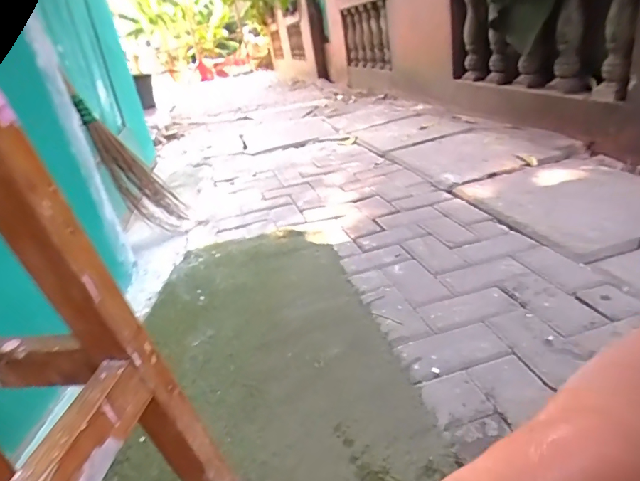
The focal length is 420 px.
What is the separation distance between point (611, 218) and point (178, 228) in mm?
1515

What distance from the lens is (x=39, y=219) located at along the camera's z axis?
0.29 m

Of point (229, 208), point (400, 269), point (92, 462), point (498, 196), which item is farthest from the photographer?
point (229, 208)

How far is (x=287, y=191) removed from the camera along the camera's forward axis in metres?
1.97

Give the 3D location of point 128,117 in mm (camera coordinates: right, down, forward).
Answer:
(-1172, -755, 2577)

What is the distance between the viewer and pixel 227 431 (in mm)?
710

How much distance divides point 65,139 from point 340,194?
105.9cm

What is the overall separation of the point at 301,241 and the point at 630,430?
1.20 m

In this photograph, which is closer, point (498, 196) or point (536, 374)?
point (536, 374)

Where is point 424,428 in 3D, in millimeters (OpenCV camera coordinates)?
(166, 297, 666)

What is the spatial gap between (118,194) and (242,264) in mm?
677

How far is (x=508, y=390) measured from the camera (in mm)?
721

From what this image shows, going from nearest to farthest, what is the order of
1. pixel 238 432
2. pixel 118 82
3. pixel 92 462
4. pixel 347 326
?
pixel 92 462, pixel 238 432, pixel 347 326, pixel 118 82

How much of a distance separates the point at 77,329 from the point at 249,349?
0.58 m

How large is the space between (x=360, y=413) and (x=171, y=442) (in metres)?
0.37

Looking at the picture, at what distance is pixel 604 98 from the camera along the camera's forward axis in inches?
70.50

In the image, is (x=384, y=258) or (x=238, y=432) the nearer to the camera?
(x=238, y=432)

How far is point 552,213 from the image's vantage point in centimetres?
125.1

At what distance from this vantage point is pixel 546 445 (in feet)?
0.82

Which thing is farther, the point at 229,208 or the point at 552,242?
the point at 229,208

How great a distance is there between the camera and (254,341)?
0.93 metres

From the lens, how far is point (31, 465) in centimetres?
27.4

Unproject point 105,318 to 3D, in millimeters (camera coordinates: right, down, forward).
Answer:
(-172, 62, 338)
